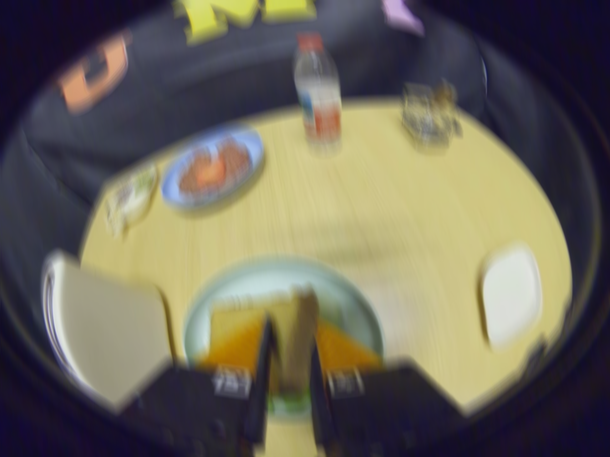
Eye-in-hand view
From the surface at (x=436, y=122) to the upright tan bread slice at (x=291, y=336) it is 442 millimetres.
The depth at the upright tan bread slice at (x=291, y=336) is 105 millimetres.
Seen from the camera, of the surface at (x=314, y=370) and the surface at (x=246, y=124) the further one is the surface at (x=246, y=124).
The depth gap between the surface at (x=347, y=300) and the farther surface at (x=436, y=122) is 96 millimetres.
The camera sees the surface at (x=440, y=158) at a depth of 296 millimetres.
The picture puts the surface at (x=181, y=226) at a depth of 285 millimetres.
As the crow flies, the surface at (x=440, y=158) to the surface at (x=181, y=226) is 472 millimetres.
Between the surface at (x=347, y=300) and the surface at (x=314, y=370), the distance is 113 millimetres.
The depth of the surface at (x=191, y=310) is 176 millimetres.
